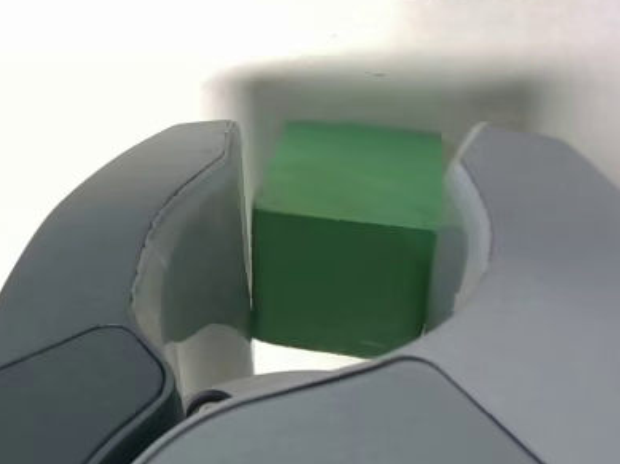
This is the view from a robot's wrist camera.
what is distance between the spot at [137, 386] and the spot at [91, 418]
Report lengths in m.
0.006 m
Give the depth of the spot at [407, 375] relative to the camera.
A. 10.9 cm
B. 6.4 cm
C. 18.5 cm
B. 6.4 cm
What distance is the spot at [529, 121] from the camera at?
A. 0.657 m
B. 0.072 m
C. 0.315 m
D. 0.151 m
D. 0.151 m
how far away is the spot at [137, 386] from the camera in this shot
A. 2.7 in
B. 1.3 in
A. 2.7 in
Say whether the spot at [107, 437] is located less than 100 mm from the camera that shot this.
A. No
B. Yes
B. Yes
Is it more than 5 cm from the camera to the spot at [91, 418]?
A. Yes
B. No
A. Yes
